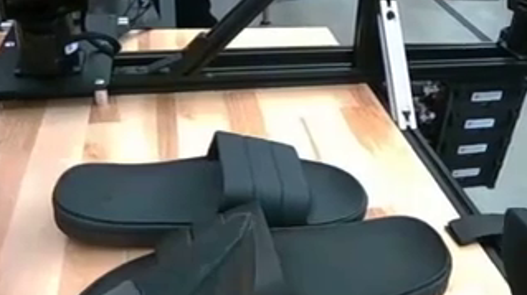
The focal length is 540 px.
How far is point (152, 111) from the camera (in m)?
0.577
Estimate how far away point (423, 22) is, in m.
3.320
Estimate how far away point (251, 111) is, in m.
0.597
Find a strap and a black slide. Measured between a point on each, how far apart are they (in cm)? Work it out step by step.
Strap: at (263, 178), depth ≈ 40.2 cm
Black slide: at (124, 203), depth ≈ 40.2 cm
Offset across the image ≈ 10.6 cm
Depth offset = 40.2 − 40.2 = 0.0 cm
Straight-line distance = √(offset across the image² + depth offset²) = √(10.6² + 0.0²) = 10.6 cm
